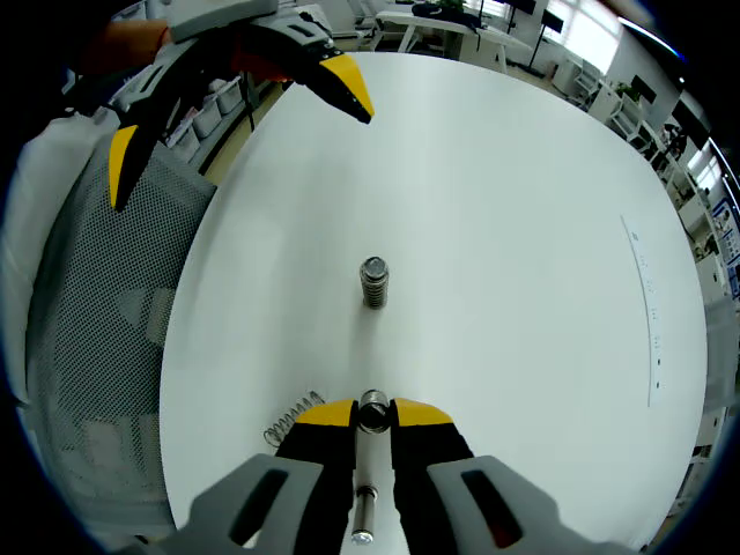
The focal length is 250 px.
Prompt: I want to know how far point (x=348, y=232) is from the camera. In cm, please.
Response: ~20.4 cm

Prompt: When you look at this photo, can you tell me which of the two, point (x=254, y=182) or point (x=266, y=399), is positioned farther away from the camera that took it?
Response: point (x=254, y=182)

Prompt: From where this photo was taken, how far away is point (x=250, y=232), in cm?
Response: ~20.6 cm

